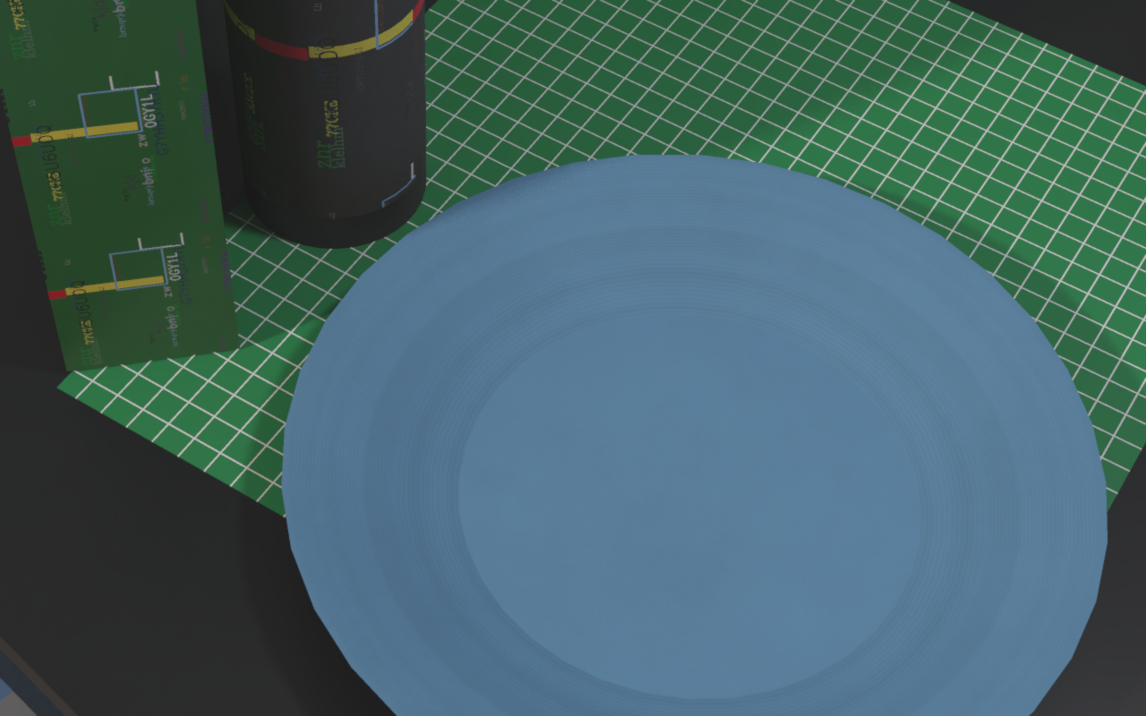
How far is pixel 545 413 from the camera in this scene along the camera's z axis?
64.0 cm

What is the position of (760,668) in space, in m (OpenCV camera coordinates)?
(0.053, 0.088, 0.589)

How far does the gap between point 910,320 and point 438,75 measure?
0.630ft

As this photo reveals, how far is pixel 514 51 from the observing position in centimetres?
74.2

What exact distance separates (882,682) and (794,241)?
6.20 inches

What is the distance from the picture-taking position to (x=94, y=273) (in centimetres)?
61.3

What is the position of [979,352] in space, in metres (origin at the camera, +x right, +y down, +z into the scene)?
(0.126, -0.002, 0.647)

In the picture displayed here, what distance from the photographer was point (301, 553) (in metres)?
0.582

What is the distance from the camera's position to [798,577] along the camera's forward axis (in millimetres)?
608

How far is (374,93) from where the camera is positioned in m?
0.632

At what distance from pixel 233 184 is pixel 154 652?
17.9cm

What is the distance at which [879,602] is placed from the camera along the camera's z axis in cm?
60.4

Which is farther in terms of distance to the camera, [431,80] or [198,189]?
[431,80]

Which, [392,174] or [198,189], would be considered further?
[392,174]

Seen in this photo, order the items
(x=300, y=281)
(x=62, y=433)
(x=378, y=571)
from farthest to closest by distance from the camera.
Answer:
(x=300, y=281)
(x=62, y=433)
(x=378, y=571)

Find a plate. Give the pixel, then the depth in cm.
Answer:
(691, 458), 63.2 cm

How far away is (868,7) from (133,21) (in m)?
0.319

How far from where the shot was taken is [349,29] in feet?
1.992
